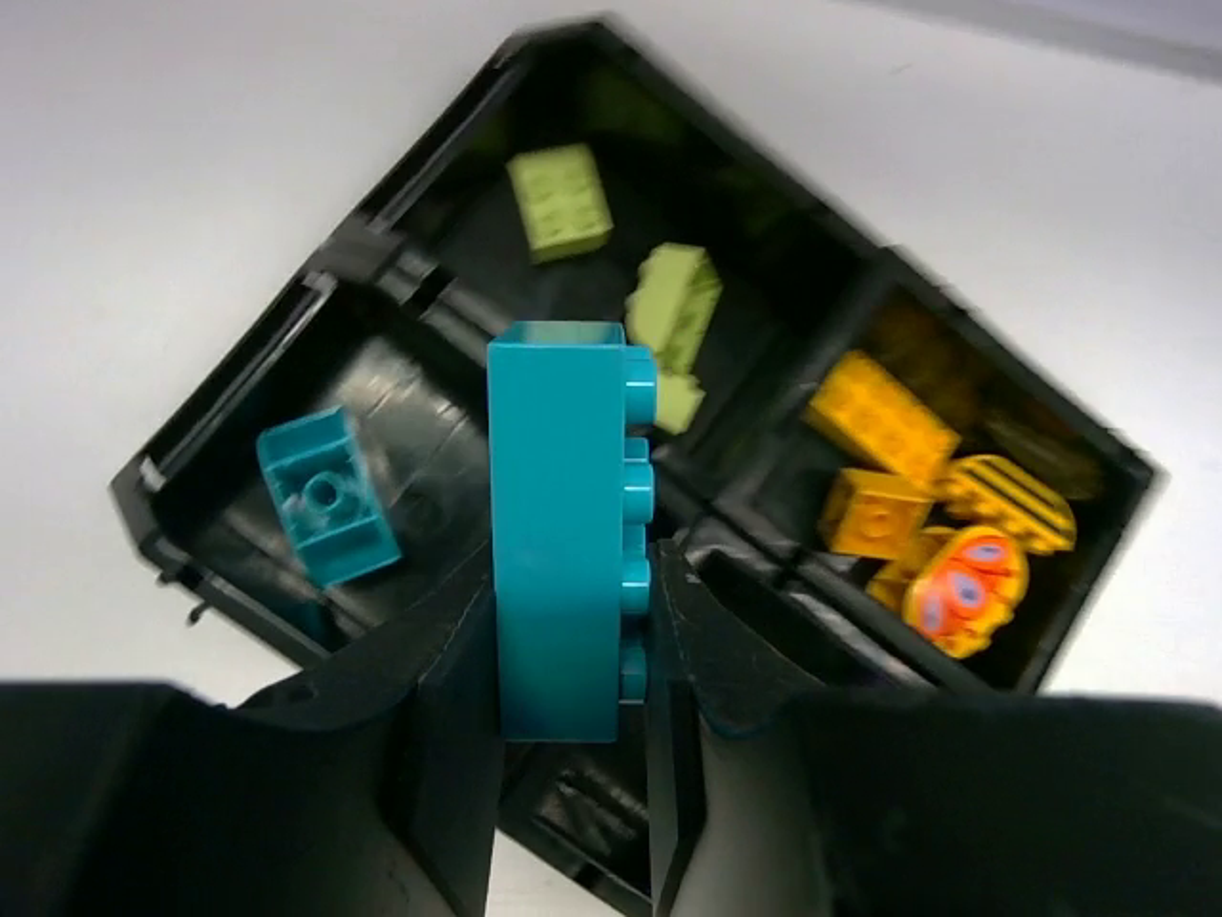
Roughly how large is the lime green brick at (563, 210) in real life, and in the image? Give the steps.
True size ≈ 4.6 cm
Edge pixels: (547, 149), (575, 252)
Apparent size = √((575 − 547)² + (252 − 149)²) = 107 px
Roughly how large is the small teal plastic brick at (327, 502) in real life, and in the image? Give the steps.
True size ≈ 6.1 cm
Edge pixels: (297, 421), (355, 576)
Apparent size = √((355 − 297)² + (576 − 421)²) = 165 px
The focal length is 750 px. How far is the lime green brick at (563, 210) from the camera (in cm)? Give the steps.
Distance = focal length × true size / apparent size = 750 × 4.6 / 107 = 32.2 cm
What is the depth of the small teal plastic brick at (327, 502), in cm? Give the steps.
Distance = focal length × true size / apparent size = 750 × 6.1 / 165 = 27.7 cm
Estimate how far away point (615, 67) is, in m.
0.27
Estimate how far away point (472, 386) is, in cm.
28.6
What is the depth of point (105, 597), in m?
0.29
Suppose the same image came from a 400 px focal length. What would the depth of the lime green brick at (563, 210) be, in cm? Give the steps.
Distance = focal length × true size / apparent size = 400 × 4.6 / 107 = 17.2 cm
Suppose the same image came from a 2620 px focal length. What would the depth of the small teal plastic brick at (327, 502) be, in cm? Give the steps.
Distance = focal length × true size / apparent size = 2620 × 6.1 / 165 = 96.9 cm
